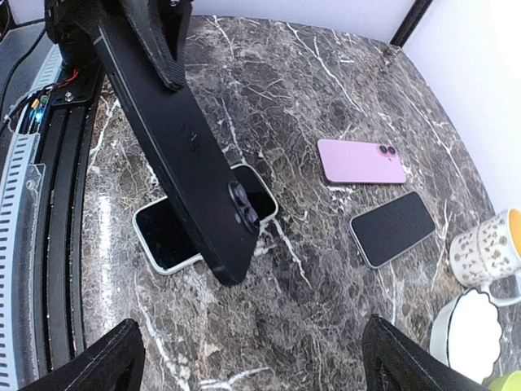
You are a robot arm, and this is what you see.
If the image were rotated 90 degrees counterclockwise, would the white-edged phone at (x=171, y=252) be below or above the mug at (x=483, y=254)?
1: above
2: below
2: below
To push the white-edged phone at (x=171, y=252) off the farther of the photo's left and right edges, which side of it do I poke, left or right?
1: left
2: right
1: left
